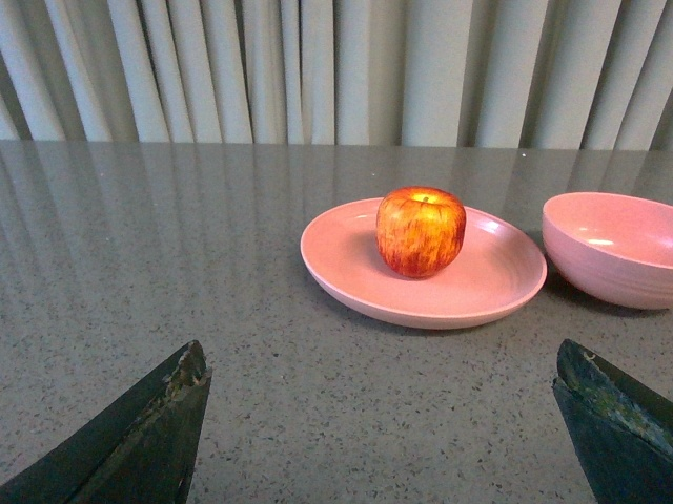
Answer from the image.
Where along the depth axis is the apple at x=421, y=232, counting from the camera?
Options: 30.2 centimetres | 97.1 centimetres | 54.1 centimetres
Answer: 30.2 centimetres
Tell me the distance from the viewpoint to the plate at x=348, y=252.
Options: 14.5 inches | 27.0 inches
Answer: 14.5 inches
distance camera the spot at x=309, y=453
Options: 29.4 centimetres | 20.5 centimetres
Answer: 20.5 centimetres
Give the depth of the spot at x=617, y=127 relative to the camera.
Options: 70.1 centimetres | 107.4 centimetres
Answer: 70.1 centimetres
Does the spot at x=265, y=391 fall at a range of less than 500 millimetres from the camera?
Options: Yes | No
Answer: Yes
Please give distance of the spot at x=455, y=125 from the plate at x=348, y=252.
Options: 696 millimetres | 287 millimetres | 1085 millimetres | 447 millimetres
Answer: 447 millimetres
